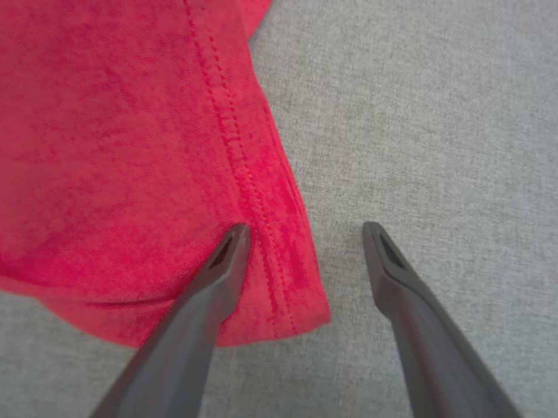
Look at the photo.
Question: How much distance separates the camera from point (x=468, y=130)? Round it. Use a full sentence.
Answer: Along the camera's viewing axis, point (x=468, y=130) is 12 cm out.

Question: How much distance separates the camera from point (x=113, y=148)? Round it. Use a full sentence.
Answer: Along the camera's viewing axis, point (x=113, y=148) is 10 cm out.

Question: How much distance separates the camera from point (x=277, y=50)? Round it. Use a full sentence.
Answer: Along the camera's viewing axis, point (x=277, y=50) is 11 cm out.

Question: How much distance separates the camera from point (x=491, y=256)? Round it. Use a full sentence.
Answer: Along the camera's viewing axis, point (x=491, y=256) is 11 cm out.

